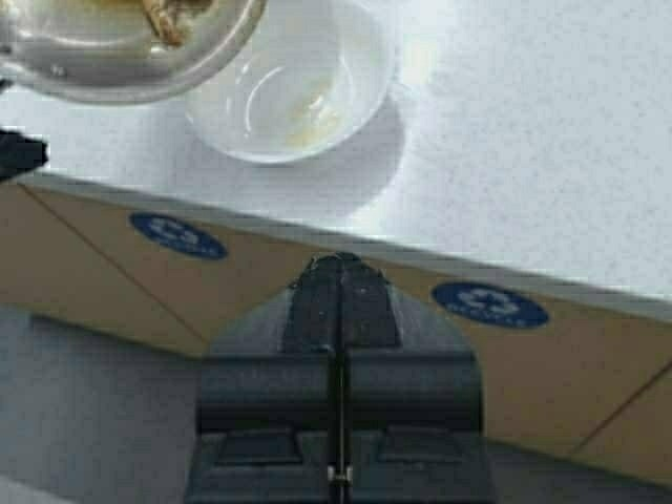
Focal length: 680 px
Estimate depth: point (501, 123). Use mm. 445
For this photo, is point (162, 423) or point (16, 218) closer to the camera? point (16, 218)
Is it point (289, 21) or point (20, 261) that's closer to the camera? point (289, 21)
